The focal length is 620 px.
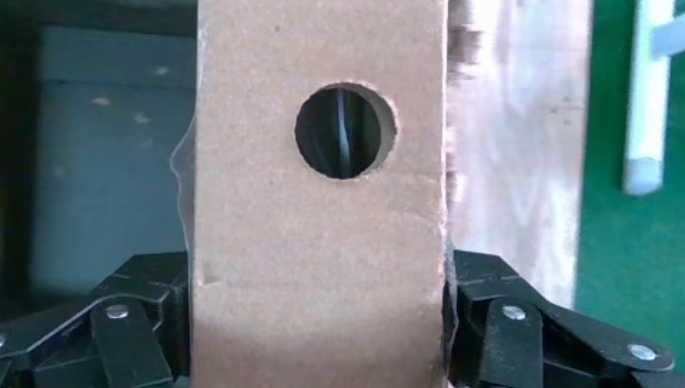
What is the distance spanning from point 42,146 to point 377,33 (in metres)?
0.41

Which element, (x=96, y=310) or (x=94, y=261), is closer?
(x=96, y=310)

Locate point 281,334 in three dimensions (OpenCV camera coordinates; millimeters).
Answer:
(-12, 28, 122)

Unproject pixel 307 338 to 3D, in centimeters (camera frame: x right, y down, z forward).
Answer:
(-0.7, 2.9, 12.2)

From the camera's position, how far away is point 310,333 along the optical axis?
0.12 meters

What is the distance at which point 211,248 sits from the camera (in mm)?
120

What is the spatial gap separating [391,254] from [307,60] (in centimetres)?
4.1

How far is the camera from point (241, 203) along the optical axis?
0.396ft

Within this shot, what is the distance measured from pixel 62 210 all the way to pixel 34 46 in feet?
0.41

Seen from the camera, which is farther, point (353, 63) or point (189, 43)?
point (189, 43)

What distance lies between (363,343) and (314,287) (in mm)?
15

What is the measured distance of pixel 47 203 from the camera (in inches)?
18.19

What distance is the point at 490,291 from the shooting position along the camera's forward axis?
0.13 metres

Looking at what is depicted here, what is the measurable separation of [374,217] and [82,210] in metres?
0.40

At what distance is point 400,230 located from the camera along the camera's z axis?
0.12 meters

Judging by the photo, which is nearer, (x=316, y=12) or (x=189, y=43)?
(x=316, y=12)

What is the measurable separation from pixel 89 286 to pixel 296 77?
16.14 inches

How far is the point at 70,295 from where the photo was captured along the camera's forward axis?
0.47m

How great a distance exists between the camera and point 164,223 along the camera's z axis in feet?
1.58

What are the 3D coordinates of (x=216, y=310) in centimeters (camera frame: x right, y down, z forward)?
(-2.5, 2.3, 12.0)

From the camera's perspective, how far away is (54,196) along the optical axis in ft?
1.52
